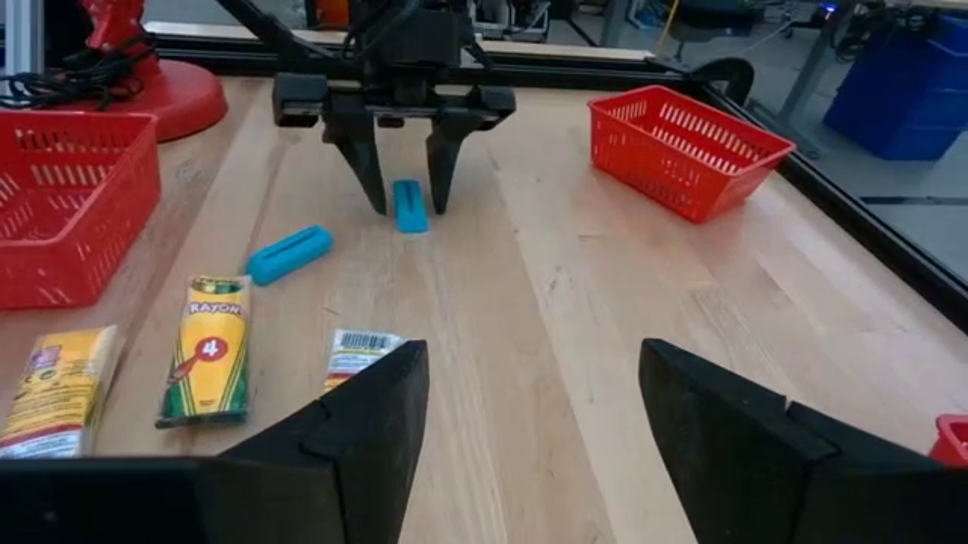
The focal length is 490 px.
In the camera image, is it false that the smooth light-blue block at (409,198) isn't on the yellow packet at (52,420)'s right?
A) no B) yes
B) yes
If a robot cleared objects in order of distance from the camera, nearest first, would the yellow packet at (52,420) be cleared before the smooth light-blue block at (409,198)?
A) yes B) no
A) yes
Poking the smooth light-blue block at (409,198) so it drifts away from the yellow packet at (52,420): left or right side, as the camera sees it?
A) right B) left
B) left
